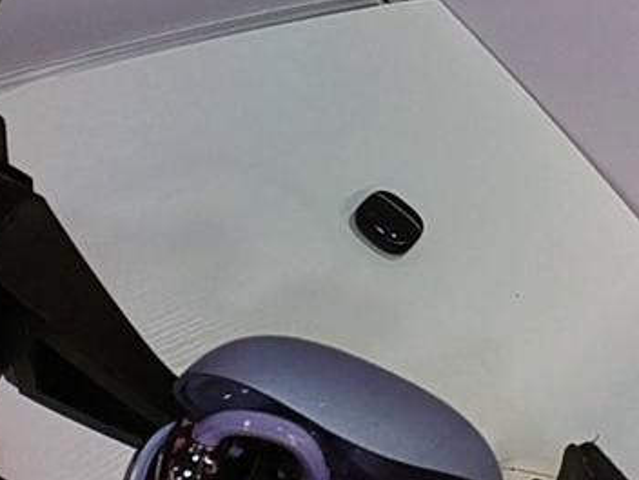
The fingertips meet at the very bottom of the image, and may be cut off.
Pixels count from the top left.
The TCP must translate sideways to align with the small black pebble-shaped case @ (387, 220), by 1.8 centimetres left.
The distance between the camera and the small black pebble-shaped case comes out to 49.5 centimetres.
